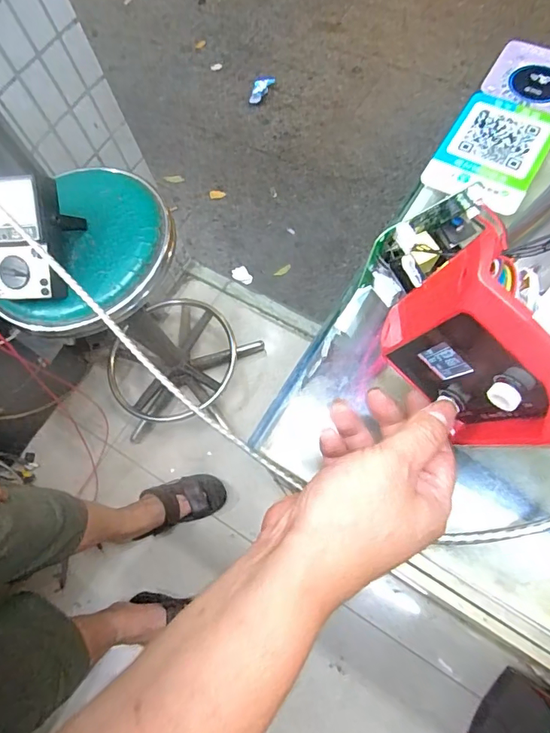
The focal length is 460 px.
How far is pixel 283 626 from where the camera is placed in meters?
0.209

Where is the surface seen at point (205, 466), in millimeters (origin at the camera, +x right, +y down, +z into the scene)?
(-190, 269, 1231)

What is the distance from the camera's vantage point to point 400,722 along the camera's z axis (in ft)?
3.461

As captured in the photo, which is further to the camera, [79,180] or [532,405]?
[79,180]

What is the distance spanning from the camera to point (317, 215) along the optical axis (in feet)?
5.454

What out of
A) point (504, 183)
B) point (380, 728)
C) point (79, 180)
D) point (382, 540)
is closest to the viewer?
point (382, 540)

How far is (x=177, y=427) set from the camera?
1.309 meters

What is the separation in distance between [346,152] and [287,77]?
490mm

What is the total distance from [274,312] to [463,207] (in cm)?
107.8

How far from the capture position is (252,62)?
6.566 ft

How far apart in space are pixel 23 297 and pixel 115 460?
2.476 feet

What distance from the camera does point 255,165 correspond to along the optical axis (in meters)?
1.768

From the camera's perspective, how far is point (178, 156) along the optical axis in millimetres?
1840

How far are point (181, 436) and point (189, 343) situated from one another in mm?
264

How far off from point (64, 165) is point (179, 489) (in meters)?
0.792

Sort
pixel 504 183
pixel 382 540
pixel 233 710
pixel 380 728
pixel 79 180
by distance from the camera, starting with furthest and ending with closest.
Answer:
1. pixel 380 728
2. pixel 79 180
3. pixel 504 183
4. pixel 382 540
5. pixel 233 710

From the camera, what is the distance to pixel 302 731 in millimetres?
1071

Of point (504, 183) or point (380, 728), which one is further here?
point (380, 728)

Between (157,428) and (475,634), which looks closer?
(475,634)

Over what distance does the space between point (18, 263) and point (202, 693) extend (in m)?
0.612

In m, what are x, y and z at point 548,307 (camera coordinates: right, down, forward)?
(0.123, -0.027, 0.208)

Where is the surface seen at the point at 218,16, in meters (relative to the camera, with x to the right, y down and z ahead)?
(-0.269, -1.659, 2.129)

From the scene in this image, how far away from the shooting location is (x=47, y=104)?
2.553 ft
